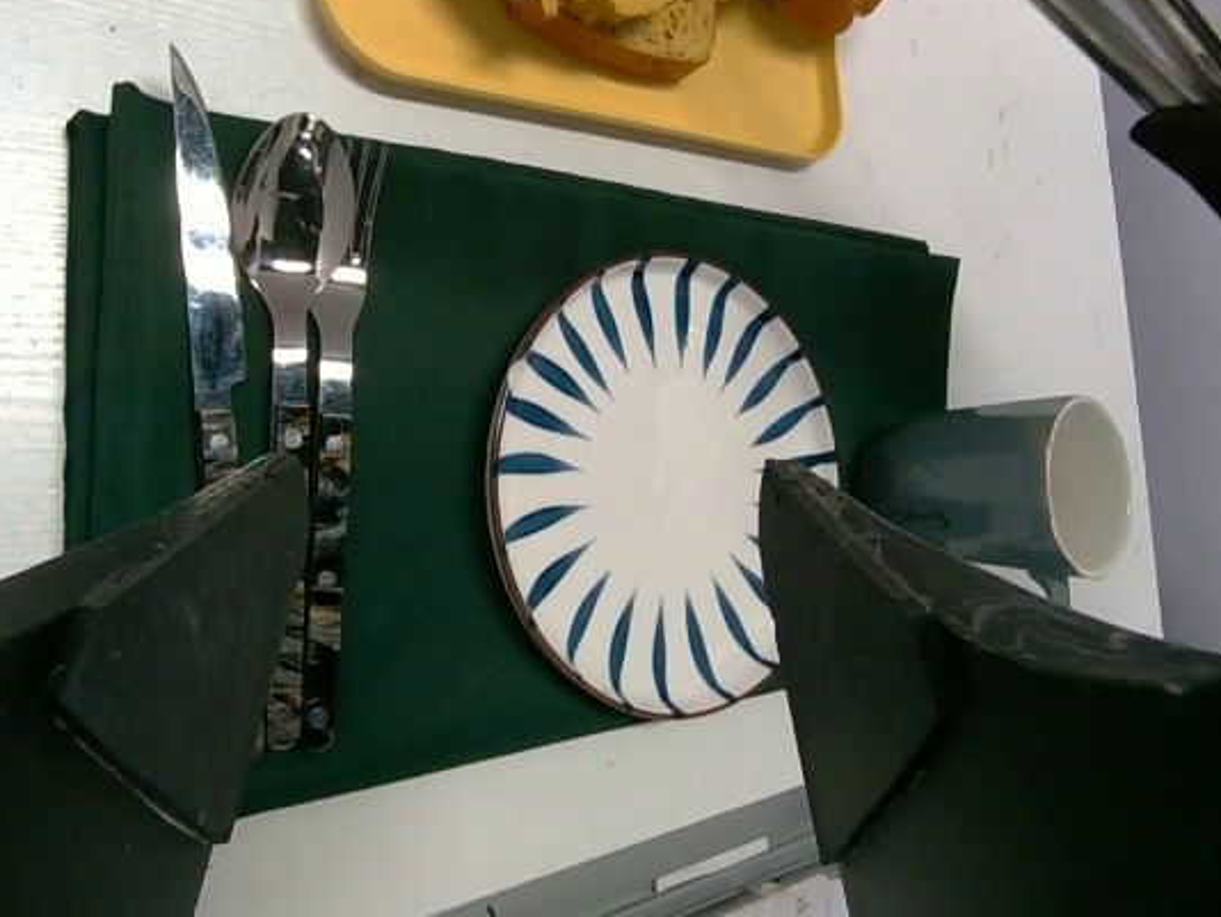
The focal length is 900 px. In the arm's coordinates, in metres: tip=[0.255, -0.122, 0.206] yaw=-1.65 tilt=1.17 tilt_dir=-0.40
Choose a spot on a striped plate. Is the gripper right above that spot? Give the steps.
Striped plate: pixel (648, 472)
Spot straight below the gripper: (205, 507)
Gap right in the image ≈ 0.184 m
Gap up in the image ≈ 0.020 m
Image right, in the arm's axes = (cos(yaw), sin(yaw)) = (cos(-1.65), sin(-1.65)) = (-0.079, -0.997)
Image up, in the arm's axes = (-sin(yaw), cos(yaw)) = (0.997, -0.079)
Move = gap right · image right + gap up · image up = 0.184 · (-0.079, -0.997) + 0.020 · (0.997, -0.079) = (0.005, -0.185) m
Target = tip + move = (0.255, -0.122) + (0.005, -0.185) = (0.260, -0.307) m
Length of the move = √(0.005² + (-0.185)²) = 0.185 m
Lined up (within 0.02 m)? 0.185 ≥ 0.02, so no
